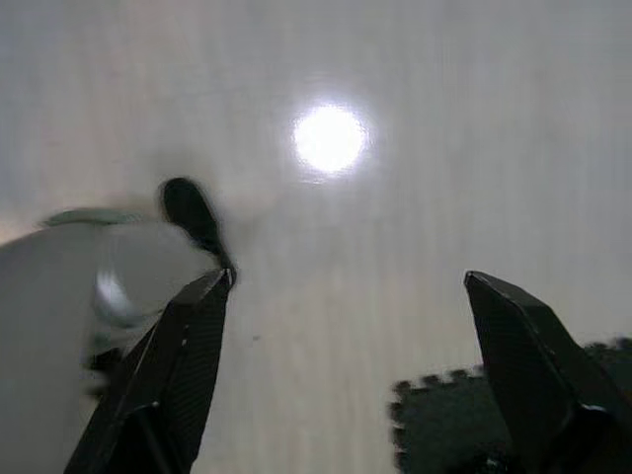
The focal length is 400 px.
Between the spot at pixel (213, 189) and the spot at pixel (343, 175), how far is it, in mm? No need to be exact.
about 195 millimetres

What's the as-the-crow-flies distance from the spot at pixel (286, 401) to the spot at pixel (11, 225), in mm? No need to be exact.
about 491 millimetres

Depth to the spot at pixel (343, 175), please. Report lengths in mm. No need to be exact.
about 612 millimetres

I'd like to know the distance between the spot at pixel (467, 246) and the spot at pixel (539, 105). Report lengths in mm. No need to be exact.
about 251 millimetres

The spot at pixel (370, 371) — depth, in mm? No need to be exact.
about 663 millimetres

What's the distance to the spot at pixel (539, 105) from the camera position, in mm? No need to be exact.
about 634 millimetres

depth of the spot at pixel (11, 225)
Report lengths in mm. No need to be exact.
about 570 millimetres

